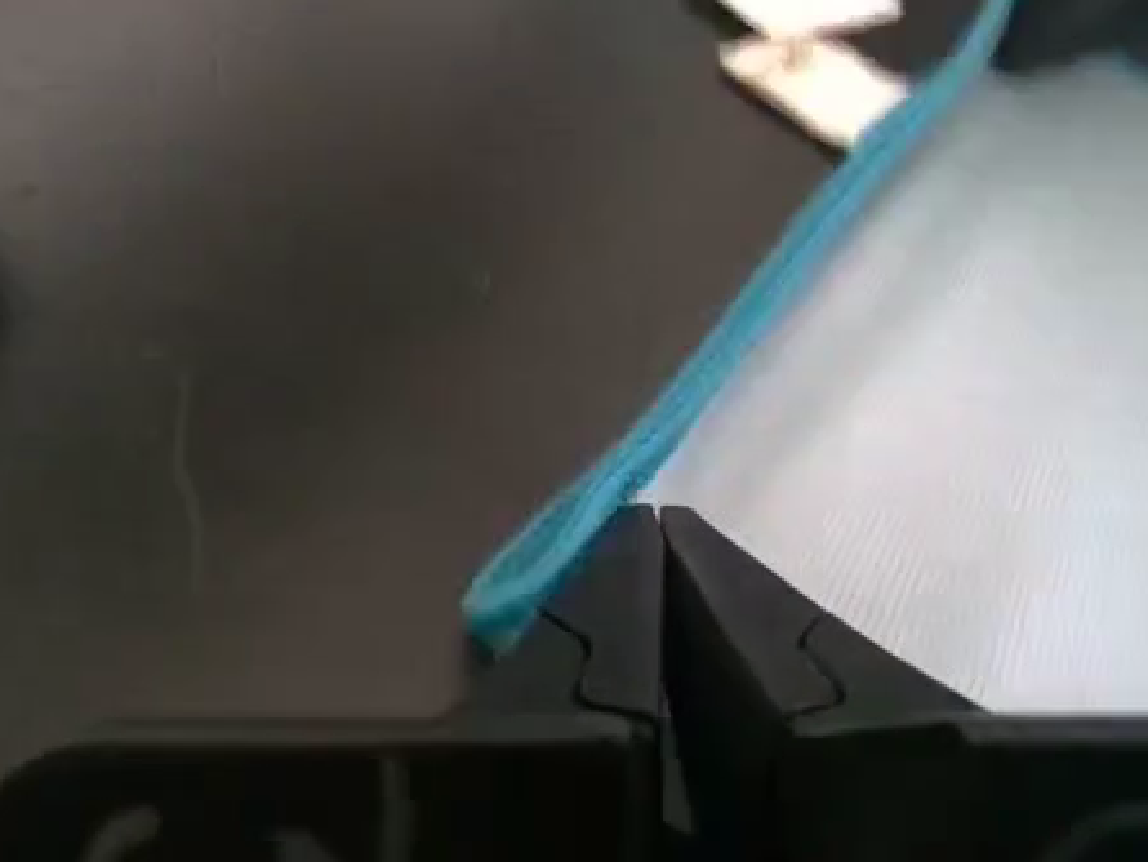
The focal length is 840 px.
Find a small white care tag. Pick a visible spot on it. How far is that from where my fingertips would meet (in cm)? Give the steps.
Where the fingertips would meet: at (659, 550), depth ≈ 11.0 cm
Small white care tag: at (813, 78), depth ≈ 18.2 cm
Forward = object depth − fingertip depth = 18.2 − 11.0 = 7.2 cm
Right of the fingertips ≈ 4.1 cm
Down from the fingertips ≈ -9.0 cm
Straight-line distance = √(forward² + right² + down²) = √(7.2² + 4.1² + (-9.0)²) = 12.2 cm
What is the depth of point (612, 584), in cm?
8.1
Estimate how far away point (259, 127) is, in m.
0.158
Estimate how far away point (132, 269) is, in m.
0.136
